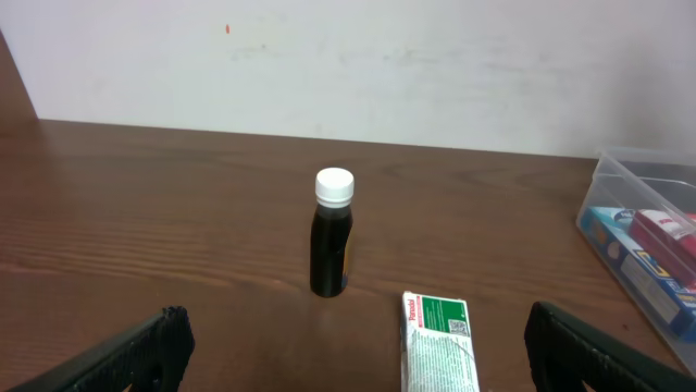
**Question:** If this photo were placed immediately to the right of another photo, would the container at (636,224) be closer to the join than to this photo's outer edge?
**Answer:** no

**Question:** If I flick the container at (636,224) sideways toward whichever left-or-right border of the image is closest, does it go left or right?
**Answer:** right

